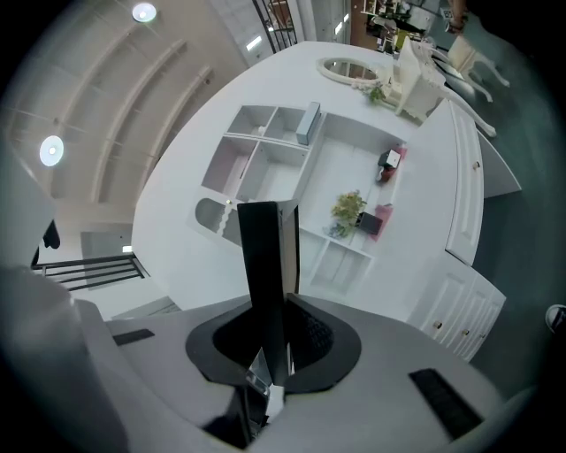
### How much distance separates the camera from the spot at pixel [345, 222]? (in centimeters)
75.6 centimeters

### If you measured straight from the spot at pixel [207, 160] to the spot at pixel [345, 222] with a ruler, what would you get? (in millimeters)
1366 millimeters

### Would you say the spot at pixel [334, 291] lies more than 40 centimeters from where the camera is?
yes

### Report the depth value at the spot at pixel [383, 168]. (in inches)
26.7 inches

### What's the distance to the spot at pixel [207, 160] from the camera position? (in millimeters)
1166 millimeters

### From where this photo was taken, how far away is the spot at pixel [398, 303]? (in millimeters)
313 millimeters

